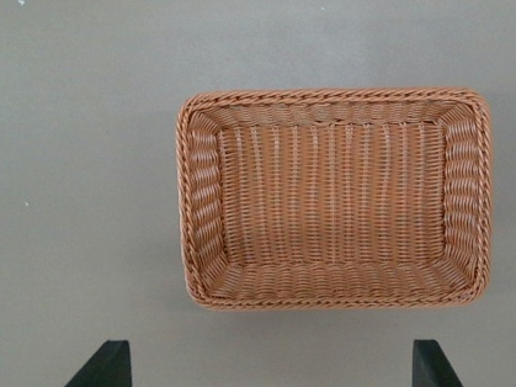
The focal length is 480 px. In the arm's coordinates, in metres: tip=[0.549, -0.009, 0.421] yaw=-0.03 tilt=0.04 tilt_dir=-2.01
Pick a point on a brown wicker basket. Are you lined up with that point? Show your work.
Brown wicker basket: pixel (325, 196)
Where the gripper would land: (300, 177)
Error right in the picture ~ 0.030 m
Error up in the picture ~ -0.023 m
Picture right, in the arm's axes = (cos(yaw), sin(yaw)) = (cos(-0.03), sin(-0.03)) = (1.000, -0.030)
Picture up, in the arm's axes = (-sin(yaw), cos(yaw)) = (0.030, 1.000)
Move = error right * picture right + error up * picture up = 0.030 * (1.000, -0.030) + (-0.023) * (0.030, 1.000) = (0.029, -0.024) m
New position = tip + move = (0.549, -0.009) + (0.029, -0.024) = (0.578, -0.033) m
Length of the move = sqrt(0.029**2 + (-0.024)**2) = 0.038 m
Lined up (within 0.02 m)? 0.038 >= 0.02, so no
